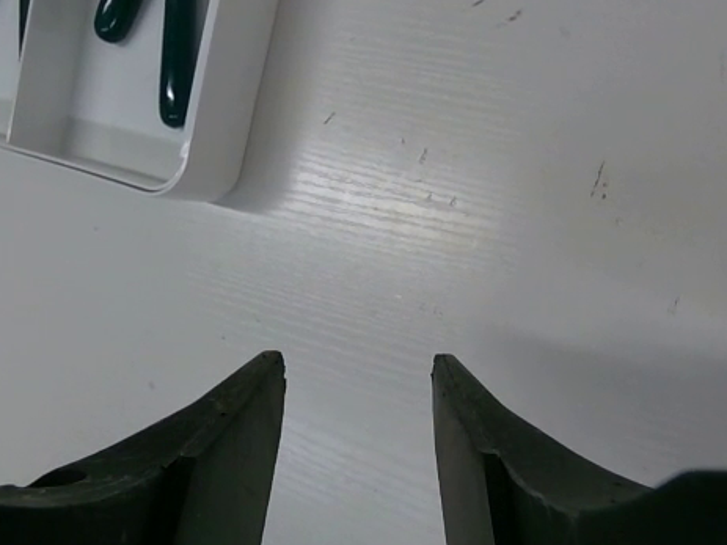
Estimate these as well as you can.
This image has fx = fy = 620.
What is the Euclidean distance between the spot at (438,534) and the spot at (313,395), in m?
0.083 metres
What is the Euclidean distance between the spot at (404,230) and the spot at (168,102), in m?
0.125 metres
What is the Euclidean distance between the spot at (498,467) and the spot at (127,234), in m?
0.281 metres
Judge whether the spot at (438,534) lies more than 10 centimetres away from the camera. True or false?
True
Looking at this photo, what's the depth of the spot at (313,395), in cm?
28.4 centimetres
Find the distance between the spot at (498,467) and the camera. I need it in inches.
3.1 inches
